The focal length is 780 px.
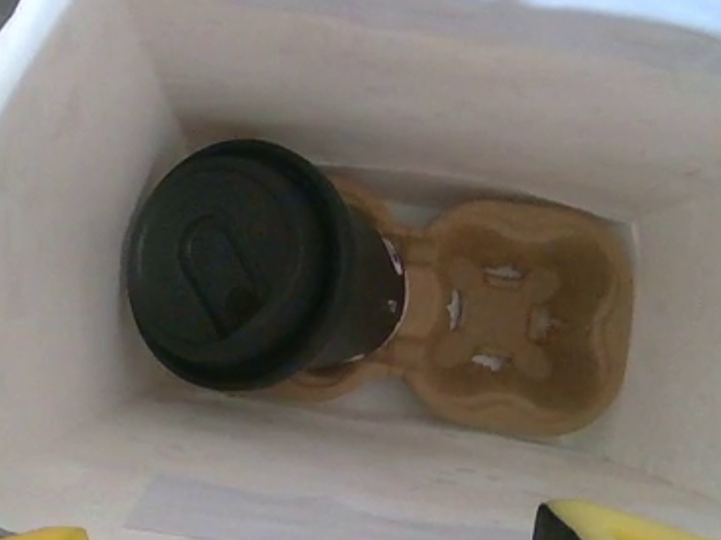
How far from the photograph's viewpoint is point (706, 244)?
30.0 centimetres

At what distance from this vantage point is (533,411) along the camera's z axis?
0.365 meters

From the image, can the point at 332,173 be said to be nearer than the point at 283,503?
No

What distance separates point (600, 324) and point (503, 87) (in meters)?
0.178

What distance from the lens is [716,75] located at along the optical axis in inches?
7.53

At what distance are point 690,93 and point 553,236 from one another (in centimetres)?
17.1

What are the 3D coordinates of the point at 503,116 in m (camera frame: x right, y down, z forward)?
(0.045, -0.048, 0.245)

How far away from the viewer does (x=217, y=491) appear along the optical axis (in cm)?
17.4

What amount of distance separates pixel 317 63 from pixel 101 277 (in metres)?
0.097

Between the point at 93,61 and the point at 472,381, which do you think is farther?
the point at 472,381

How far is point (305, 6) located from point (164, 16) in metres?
0.038

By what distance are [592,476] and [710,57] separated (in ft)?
0.605

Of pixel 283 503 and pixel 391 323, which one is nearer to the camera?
pixel 283 503

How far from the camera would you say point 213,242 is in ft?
0.862

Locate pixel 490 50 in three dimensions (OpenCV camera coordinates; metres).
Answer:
(0.032, -0.054, 0.191)

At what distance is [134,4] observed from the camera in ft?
0.589

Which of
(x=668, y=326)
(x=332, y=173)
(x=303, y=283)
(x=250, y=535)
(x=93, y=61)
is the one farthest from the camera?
(x=332, y=173)

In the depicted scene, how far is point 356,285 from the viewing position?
0.875 feet

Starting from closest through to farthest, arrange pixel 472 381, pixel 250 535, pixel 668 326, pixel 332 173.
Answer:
pixel 250 535 < pixel 668 326 < pixel 332 173 < pixel 472 381

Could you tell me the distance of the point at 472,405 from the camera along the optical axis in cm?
36.5

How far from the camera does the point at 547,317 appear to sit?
39.8 centimetres

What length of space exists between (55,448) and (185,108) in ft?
0.451

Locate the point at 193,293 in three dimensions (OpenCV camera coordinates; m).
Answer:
(-0.057, 0.008, 0.261)
